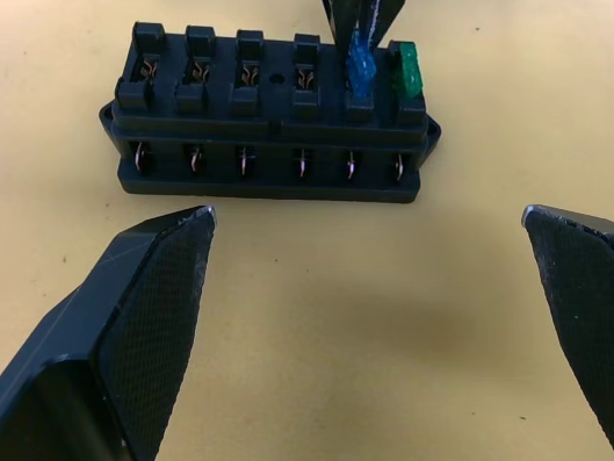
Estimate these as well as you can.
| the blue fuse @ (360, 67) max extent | 2.0 cm |
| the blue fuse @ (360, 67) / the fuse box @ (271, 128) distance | 2.9 cm |
